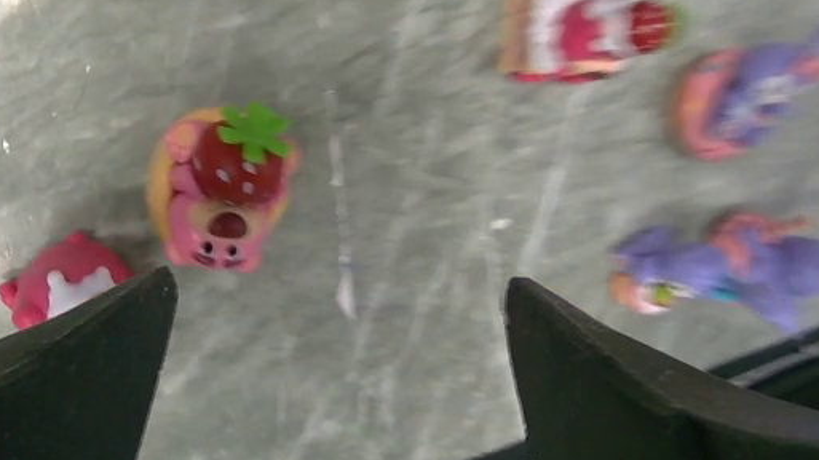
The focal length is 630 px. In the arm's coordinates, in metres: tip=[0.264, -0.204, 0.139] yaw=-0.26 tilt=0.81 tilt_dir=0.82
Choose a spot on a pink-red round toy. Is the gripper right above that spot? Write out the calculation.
Pink-red round toy: pixel (224, 162)
Going straight down, the gripper lands at: (244, 221)
Offset right in the image: about -0.009 m
Offset up in the image: about 0.023 m
Image right, in the arm's axes = (cos(yaw), sin(yaw)) = (cos(-0.26), sin(-0.26)) = (0.966, -0.257)
Image up, in the arm's axes = (-sin(yaw), cos(yaw)) = (0.257, 0.966)
Move = offset right * image right + offset up * image up = -0.009 * (0.966, -0.257) + 0.023 * (0.257, 0.966) = (-0.003, 0.025) m
Target = tip + move = (0.264, -0.204) + (-0.003, 0.025) = (0.261, -0.179) m
Distance to move = sqrt((-0.003)^2 + 0.025^2) = 0.025 m
Lined up (within 0.02 m)? 0.025 >= 0.02, so no
